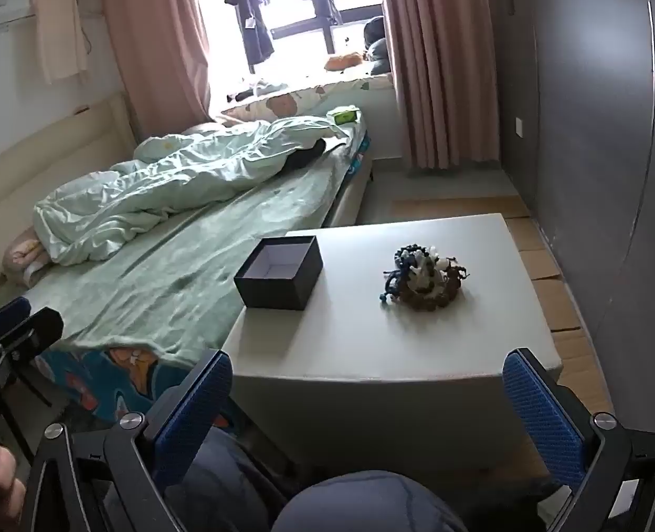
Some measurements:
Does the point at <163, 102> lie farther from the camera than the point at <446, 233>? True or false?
True.
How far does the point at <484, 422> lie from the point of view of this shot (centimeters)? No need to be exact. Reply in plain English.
The distance from the camera to the point at <484, 422> is 35 centimetres.
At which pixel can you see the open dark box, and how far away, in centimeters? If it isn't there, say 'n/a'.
<279, 280>, 44 centimetres
